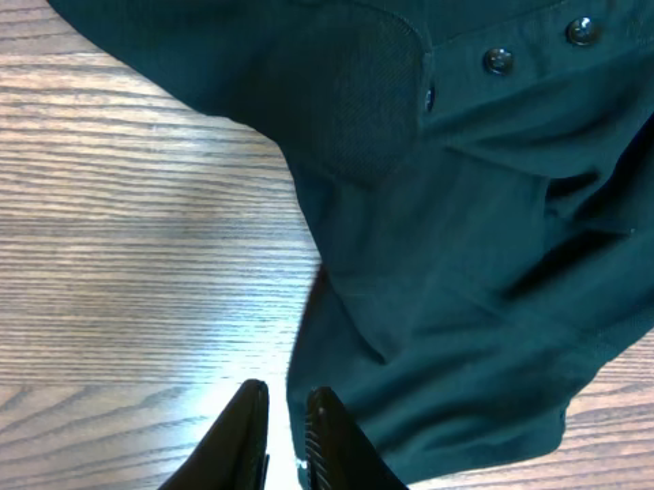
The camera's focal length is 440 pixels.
From the current fingertip position, the fabric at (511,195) is reached by moving 10.1 centimetres right, 0.5 centimetres up and 12.0 centimetres forward.
